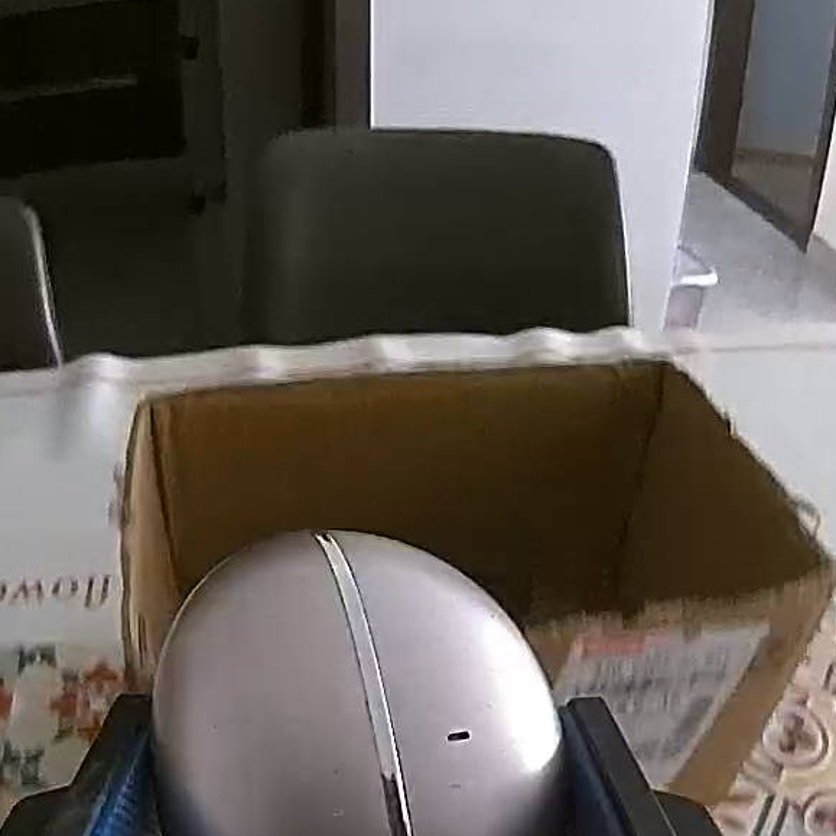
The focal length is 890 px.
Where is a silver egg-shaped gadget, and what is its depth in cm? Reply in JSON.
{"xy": [355, 734], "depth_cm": 9.6}
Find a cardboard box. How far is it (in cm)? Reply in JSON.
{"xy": [660, 571], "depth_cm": 40.2}
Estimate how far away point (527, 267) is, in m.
0.84
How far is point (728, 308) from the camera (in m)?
2.44
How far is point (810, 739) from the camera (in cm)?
39.6
